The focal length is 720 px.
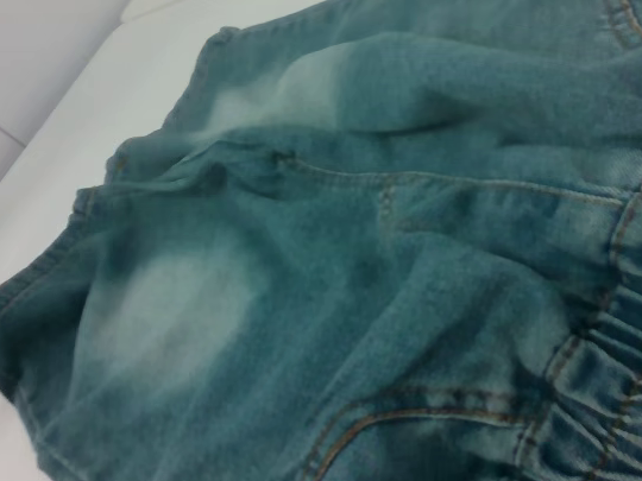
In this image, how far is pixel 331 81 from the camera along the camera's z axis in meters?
0.387

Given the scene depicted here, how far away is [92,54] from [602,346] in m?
0.848

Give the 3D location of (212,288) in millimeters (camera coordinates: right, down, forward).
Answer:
(-61, 27, 400)

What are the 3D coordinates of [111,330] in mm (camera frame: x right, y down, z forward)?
(-130, 56, 447)

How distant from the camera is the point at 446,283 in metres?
0.281

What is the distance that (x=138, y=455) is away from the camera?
0.355 meters

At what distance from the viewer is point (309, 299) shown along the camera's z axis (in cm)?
33.5

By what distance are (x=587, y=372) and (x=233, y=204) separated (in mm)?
245

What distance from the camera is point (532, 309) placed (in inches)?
9.88

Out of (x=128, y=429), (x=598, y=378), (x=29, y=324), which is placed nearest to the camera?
(x=598, y=378)

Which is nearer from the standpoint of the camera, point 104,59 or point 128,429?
point 128,429

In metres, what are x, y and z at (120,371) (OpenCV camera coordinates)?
(-0.114, 0.075, 0.412)

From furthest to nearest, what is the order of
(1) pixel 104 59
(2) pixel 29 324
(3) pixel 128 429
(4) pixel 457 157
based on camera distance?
(1) pixel 104 59 > (2) pixel 29 324 > (3) pixel 128 429 > (4) pixel 457 157

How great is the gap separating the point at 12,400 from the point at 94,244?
4.69 inches

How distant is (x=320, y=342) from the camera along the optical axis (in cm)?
31.3

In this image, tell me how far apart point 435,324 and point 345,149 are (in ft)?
0.435

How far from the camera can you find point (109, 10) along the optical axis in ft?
3.085

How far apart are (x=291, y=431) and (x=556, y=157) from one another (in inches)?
5.94

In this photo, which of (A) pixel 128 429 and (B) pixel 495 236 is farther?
(A) pixel 128 429

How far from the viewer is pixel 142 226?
0.502 m

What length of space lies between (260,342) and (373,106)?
0.129 metres

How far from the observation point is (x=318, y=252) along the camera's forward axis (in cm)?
34.8

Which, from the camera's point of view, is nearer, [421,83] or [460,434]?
[460,434]
